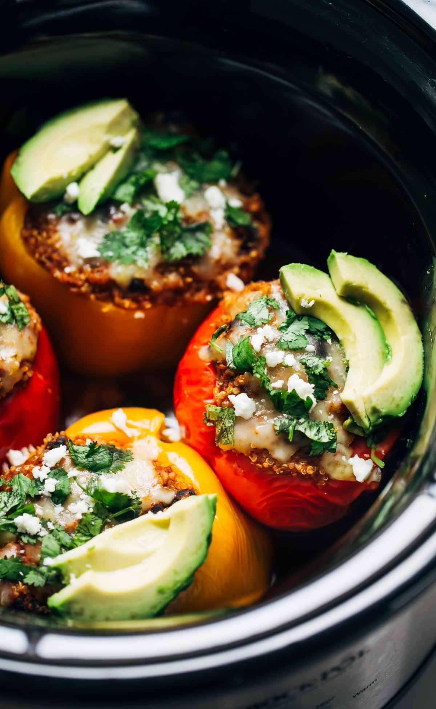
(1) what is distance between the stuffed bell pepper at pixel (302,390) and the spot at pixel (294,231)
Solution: My estimate is 124 mm.
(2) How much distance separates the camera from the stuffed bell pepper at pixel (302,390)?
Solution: Roughly 362 mm.
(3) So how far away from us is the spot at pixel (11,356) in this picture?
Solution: Somewhere near 382 mm.
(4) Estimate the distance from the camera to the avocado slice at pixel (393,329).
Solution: The depth is 370 mm.
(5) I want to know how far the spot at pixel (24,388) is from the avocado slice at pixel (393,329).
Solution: Around 133 mm.
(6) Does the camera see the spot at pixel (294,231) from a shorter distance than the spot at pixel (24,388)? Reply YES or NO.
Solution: NO.
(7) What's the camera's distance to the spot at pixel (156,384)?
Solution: Approximately 457 mm.
